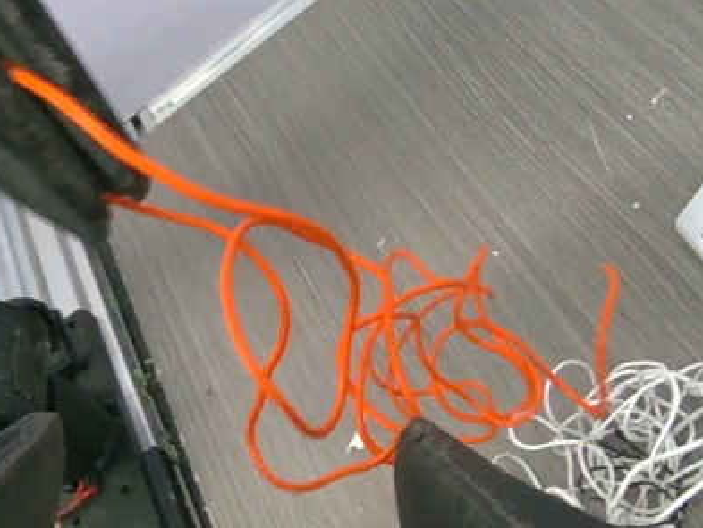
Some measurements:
In the actual world, the spot at pixel column 179, row 366 is how far from the spot at pixel column 279, row 158? [mm] Reply in plain English. Answer: I get 160 mm.
Which one is more in the foreground, the spot at pixel column 451, row 13 or the spot at pixel column 244, row 441? Reply in plain English. Answer: The spot at pixel column 244, row 441, it seems.
Distance from camera to the spot at pixel column 279, row 158: does it exceed 1100 mm? Yes or no? Answer: No.
depth check: the spot at pixel column 133, row 233 beyond the spot at pixel column 562, row 163? Yes or no? Answer: Yes.
how far between the spot at pixel column 419, row 4 and the spot at pixel column 562, row 163
[mm] Reply in plain English. Answer: Best guess: 173 mm.
